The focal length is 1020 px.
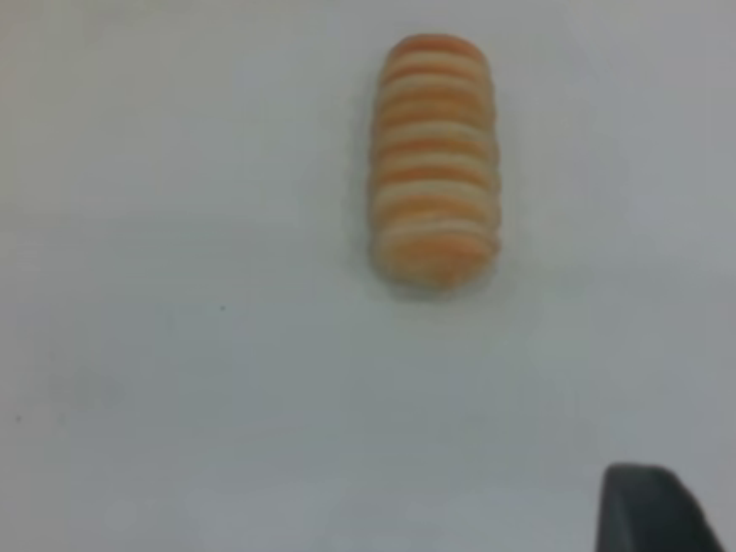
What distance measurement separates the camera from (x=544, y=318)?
48.5 cm

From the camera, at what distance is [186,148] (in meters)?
0.527

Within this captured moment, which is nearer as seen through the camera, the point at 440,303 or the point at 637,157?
the point at 440,303

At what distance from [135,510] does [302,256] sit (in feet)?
0.475

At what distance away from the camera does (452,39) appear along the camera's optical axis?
528mm

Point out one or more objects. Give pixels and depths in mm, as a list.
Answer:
- bread (437, 159): 481 mm

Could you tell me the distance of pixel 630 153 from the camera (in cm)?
54.1

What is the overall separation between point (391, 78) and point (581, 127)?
0.108 meters

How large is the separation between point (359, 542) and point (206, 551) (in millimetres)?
63

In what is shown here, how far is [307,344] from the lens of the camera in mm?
470

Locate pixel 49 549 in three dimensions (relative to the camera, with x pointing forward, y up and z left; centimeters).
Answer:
(41.4, -11.2, 12.9)

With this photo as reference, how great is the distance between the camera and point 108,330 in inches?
18.44

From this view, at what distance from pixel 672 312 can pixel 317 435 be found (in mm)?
180

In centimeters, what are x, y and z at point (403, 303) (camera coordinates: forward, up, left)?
(48.5, -1.3, -1.7)

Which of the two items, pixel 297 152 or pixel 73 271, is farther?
pixel 297 152

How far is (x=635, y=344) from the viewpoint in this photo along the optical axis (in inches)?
18.93

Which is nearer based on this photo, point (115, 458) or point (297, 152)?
point (115, 458)

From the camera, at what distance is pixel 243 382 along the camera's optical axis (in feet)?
1.503
